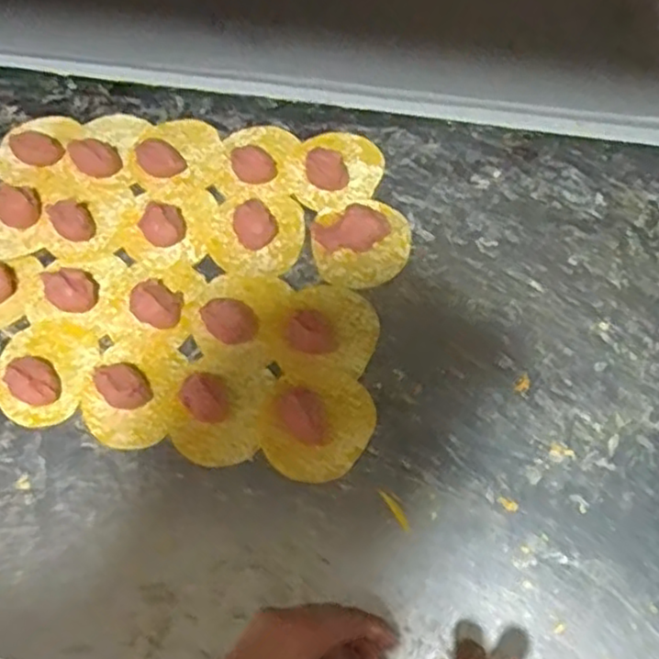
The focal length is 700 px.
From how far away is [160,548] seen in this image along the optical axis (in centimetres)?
47.3

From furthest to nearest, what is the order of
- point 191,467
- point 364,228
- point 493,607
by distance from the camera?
point 364,228 > point 191,467 > point 493,607

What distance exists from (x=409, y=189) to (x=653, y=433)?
26.5 centimetres

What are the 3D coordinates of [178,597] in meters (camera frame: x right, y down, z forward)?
(-0.098, 0.173, 0.456)

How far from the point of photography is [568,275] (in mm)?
545

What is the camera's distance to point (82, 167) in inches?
23.78

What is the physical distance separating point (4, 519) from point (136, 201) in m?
0.270

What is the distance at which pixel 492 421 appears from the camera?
50.2cm

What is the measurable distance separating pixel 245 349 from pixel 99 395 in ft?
0.372

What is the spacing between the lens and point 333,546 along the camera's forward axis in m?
0.472

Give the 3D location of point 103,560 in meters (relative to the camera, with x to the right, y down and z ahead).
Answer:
(-0.153, 0.156, 0.475)

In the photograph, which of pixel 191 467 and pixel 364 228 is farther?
pixel 364 228

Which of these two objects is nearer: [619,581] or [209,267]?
[619,581]

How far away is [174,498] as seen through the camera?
0.491m

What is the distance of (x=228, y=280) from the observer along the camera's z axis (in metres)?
0.559

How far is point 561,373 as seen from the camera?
516 mm

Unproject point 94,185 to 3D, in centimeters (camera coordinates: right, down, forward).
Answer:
(-20.2, -12.4, 60.7)

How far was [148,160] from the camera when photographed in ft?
1.954

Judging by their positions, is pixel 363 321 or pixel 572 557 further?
pixel 363 321

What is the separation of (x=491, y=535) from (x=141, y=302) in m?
0.305

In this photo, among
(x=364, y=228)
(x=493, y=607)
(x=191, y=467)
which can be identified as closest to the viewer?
(x=493, y=607)

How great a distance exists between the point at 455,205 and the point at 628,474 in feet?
0.805

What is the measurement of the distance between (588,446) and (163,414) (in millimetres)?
304
